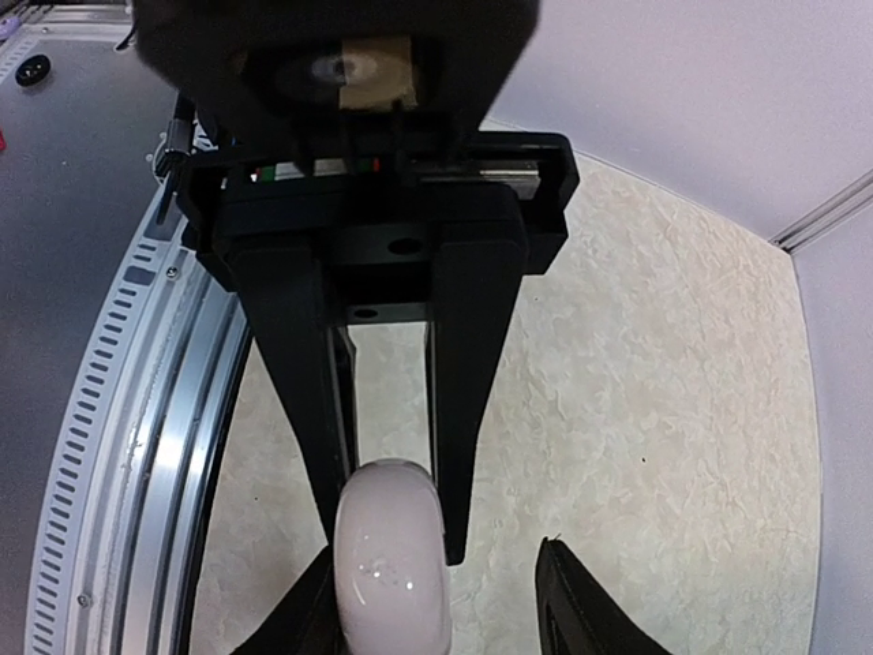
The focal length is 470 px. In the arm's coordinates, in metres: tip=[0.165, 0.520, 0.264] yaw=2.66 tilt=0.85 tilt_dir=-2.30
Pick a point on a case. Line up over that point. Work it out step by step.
Case: at (393, 566)
Spot straight below the gripper: (351, 523)
Gap right in the image: about -0.015 m, after correcting for the viewing angle (in raw pixels, the point is right of the landing spot)
Gap up in the image: about 0.002 m
Image right, in the arm's axes = (cos(yaw), sin(yaw)) = (cos(2.66), sin(2.66)) = (-0.886, 0.463)
Image up, in the arm's axes = (-sin(yaw), cos(yaw)) = (-0.463, -0.886)
Move = gap right * image right + gap up * image up = -0.015 * (-0.886, 0.463) + 0.002 * (-0.463, -0.886) = (0.012, -0.009) m
Goal = tip + move = (0.165, 0.520) + (0.012, -0.009) = (0.177, 0.511) m
Length of the move = sqrt(0.012^2 + (-0.009)^2) = 0.015 m
Lined up already (within 0.02 m)? 0.015 < 0.02, so yes
